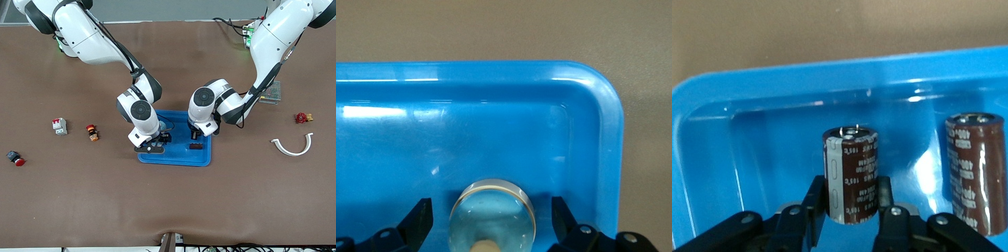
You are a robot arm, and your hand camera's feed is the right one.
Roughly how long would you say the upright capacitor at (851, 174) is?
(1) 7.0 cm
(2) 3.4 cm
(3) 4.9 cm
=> 3
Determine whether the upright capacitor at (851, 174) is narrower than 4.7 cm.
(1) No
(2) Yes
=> 2
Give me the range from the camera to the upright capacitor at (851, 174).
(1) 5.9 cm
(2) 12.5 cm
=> 2
